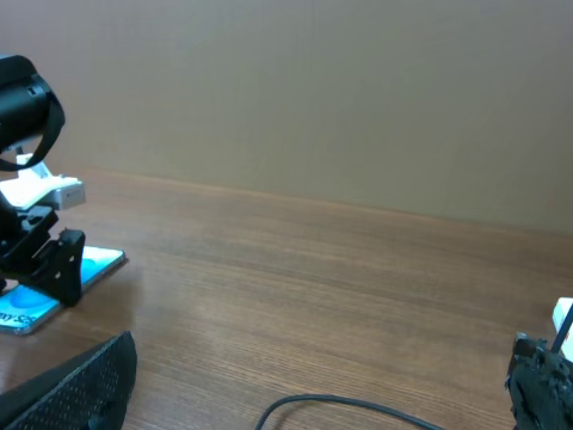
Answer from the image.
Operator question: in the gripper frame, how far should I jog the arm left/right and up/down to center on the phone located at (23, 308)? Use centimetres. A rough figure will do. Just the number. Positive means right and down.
-29, 17

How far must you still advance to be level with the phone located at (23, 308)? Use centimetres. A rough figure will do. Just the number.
22

